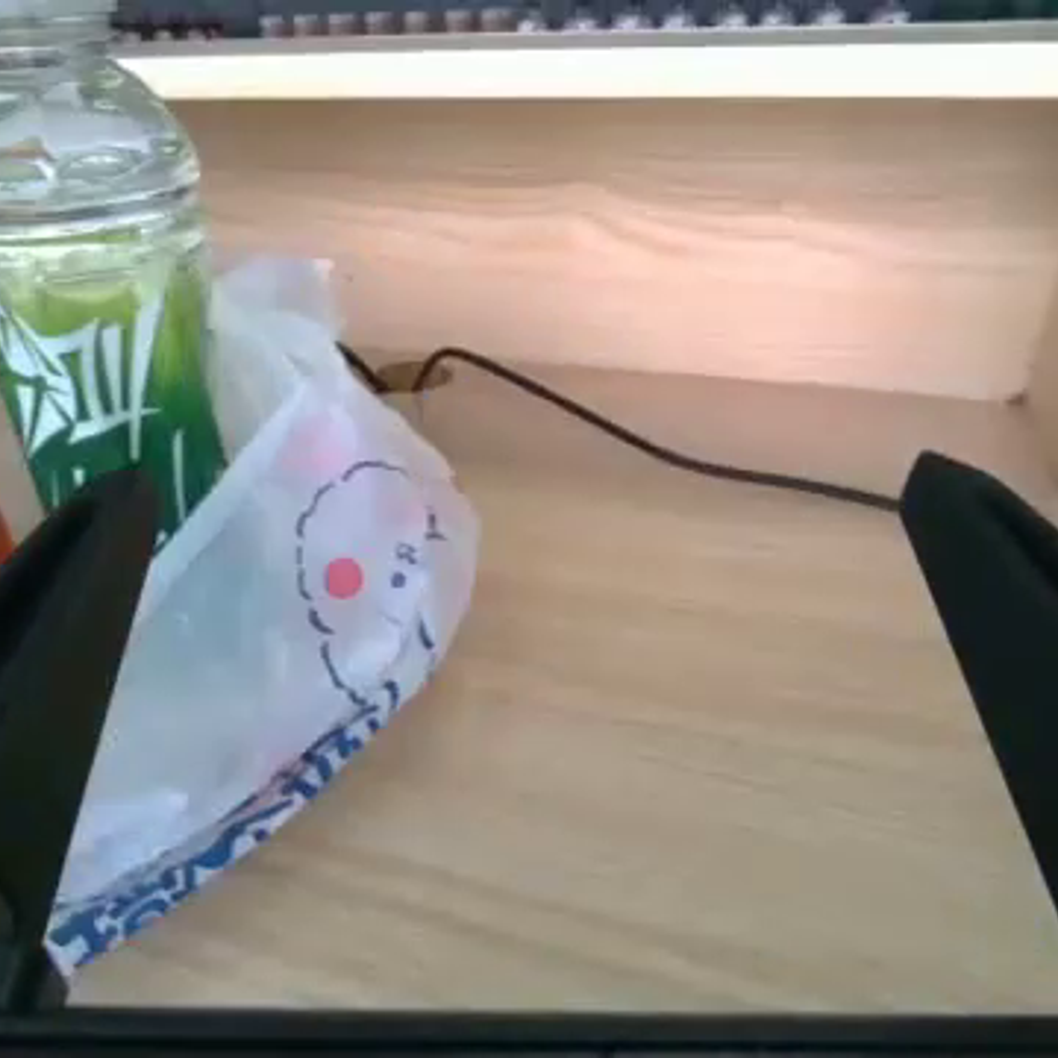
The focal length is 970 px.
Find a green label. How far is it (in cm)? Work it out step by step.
Pixel: (95, 351)
Opposite edges: (12, 418), (208, 397)
Apparent span = √((208 − 12)² + (418 − 397)²) = 197 px
Real span ≈ 5.2 cm
Distance = focal length × real span ÷ apparent span = 970 × 5.2 ÷ 197 = 25.6 cm
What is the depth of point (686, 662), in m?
0.327
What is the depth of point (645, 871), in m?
0.258
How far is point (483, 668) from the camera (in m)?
0.325
